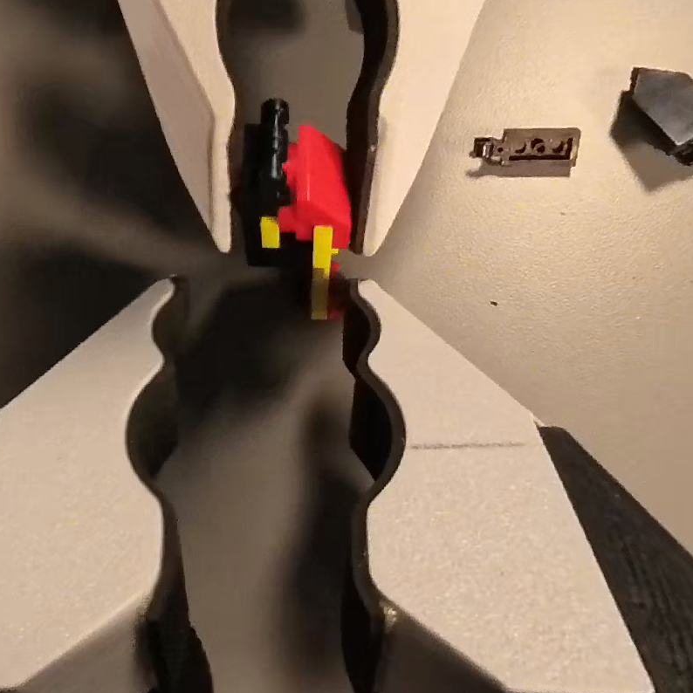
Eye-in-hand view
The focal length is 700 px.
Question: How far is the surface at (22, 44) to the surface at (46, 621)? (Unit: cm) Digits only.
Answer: 16.8

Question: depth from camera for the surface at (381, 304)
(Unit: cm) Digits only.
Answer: 12.4

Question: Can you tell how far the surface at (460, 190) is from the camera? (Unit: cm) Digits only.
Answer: 16.5

